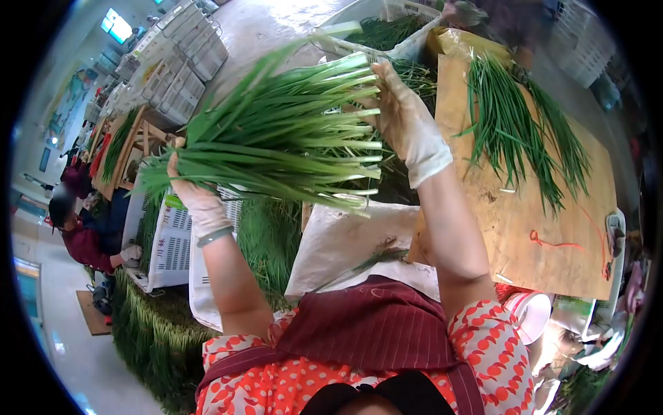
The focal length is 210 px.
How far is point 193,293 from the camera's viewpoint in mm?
601

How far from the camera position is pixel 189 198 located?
262mm

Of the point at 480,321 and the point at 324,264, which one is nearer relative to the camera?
the point at 480,321

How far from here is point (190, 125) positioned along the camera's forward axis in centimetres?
23.9

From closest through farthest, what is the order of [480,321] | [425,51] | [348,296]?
[480,321], [348,296], [425,51]

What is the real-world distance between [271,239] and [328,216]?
421 mm

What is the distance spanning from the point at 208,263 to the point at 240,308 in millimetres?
84

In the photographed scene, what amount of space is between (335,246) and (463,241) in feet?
0.887

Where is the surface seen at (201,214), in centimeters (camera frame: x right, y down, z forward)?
(-19.6, 1.2, 26.9)

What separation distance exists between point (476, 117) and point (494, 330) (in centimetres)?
45.9

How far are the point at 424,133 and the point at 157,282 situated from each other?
1131 millimetres

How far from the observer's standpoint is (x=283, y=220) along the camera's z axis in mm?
783

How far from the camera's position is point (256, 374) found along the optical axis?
154 millimetres

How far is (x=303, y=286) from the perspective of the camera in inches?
16.33

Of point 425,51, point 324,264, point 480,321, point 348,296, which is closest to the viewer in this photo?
point 480,321

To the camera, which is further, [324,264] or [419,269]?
[324,264]

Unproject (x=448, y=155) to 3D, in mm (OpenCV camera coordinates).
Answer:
(130, -58, 213)

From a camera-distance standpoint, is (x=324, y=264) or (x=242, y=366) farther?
(x=324, y=264)

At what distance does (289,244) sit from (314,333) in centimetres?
57.0

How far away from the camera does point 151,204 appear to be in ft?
2.773

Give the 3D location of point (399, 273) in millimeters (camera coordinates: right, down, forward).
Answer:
(124, 126, 376)

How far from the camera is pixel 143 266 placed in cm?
79.9

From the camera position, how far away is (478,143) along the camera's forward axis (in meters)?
0.377
